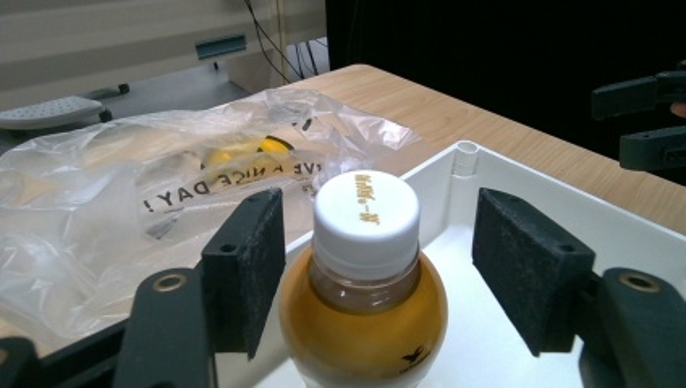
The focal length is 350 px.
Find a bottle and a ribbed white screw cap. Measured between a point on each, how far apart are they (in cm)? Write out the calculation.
Bottle: at (363, 303), depth ≈ 10.2 cm
Ribbed white screw cap: at (364, 238), depth ≈ 8.9 cm
Difference in the image plane ≈ 2.0 cm
Depth difference = 10.2 − 8.9 = 1.3 cm
Straight-line distance = √(difference in the image plane² + depth difference²) = √(2.0² + 1.3²) = 2.4 cm
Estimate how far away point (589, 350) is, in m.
0.067
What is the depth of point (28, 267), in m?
0.182
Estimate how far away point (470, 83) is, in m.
1.403
